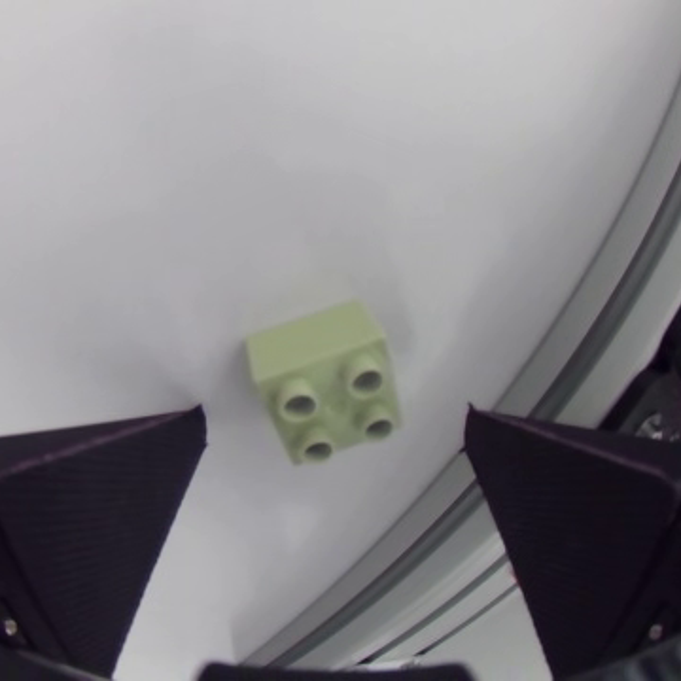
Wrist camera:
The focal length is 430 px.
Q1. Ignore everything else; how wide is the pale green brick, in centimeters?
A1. 3.0

